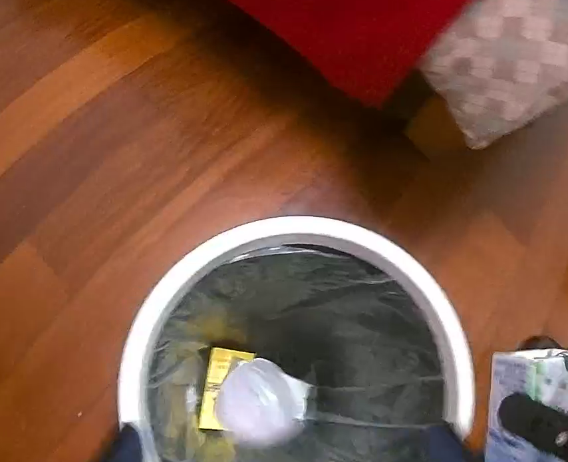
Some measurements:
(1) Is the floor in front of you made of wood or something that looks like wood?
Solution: Yes, the floor has a reddish-brown wood look.
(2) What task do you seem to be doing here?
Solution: I seem to be putting rubbish into a lined bin.
(3) What is the depth value of point column 76, row 210 in cm?
Solution: 54.1 cm
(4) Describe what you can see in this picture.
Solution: A round bin with a white rim and a dark plastic liner stands on a reddish-brown wood-look floor, with a yellow item and a whitish rounded item inside it, red and checkered fabric at the top, and part of a pale item with a black object at the right edge.
